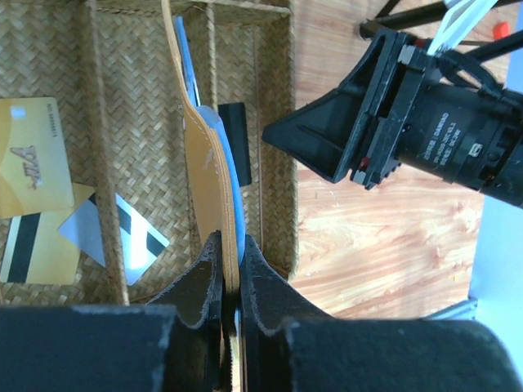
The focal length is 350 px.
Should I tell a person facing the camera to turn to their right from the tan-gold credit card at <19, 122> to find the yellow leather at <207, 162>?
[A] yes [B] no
B
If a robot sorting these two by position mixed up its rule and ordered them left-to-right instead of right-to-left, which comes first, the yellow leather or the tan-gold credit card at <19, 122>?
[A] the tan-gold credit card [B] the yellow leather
A
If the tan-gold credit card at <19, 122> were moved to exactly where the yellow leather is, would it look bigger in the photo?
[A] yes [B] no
A
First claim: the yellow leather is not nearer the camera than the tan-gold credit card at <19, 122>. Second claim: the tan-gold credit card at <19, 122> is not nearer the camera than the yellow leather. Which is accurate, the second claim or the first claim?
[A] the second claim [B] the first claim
A
